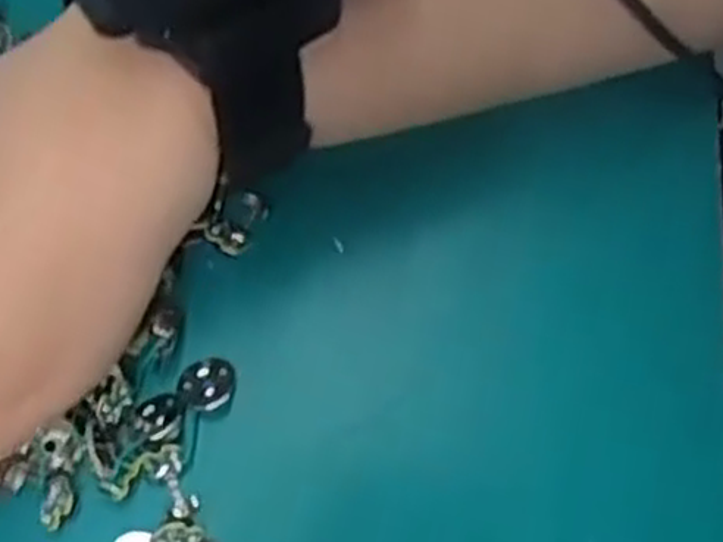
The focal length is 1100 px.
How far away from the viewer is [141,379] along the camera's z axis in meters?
0.28

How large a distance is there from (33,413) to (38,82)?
71 mm

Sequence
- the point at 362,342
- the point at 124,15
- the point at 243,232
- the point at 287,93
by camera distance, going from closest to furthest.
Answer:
1. the point at 124,15
2. the point at 287,93
3. the point at 243,232
4. the point at 362,342

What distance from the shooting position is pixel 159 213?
0.24 metres

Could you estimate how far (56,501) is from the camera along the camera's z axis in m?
0.27

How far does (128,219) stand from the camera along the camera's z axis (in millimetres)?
238

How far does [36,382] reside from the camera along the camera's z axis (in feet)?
0.79

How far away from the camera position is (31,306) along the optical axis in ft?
0.77

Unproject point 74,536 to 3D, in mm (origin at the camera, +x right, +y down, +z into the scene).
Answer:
(-70, 65, 271)

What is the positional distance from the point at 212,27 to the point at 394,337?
0.17 m

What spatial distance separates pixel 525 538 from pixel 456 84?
0.619 feet

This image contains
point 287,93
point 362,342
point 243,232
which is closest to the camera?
point 287,93

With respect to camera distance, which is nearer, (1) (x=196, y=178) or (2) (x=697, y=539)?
(1) (x=196, y=178)

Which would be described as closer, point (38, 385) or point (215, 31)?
point (215, 31)

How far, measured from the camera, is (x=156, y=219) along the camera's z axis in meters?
0.24

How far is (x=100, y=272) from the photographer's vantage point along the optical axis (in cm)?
24.0

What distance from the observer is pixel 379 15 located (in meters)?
0.25

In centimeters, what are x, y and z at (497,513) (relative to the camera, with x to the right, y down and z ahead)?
(4.9, 8.7, 39.5)

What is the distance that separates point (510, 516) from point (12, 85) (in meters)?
0.24

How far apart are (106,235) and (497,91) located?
105 millimetres

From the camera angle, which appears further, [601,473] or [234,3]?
[601,473]

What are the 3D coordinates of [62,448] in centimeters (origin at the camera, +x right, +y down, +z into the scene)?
(-7.3, 4.3, 27.1)
